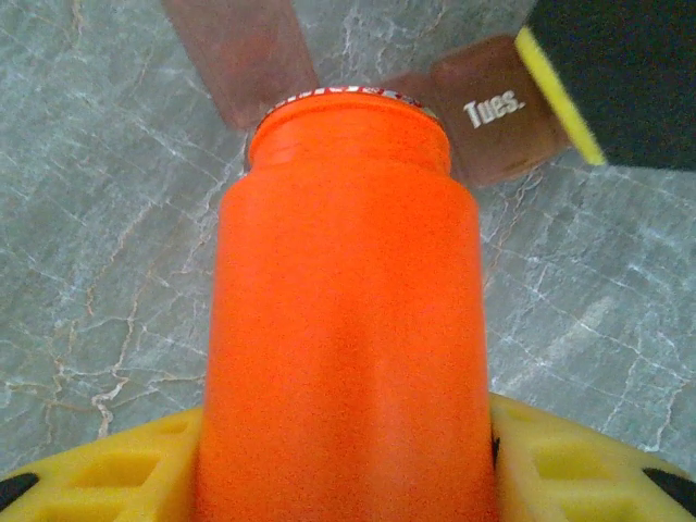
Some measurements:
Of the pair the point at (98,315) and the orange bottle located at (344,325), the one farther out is the point at (98,315).
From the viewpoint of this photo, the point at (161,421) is 0.078 m away.
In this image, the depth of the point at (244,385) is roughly 0.063 m.
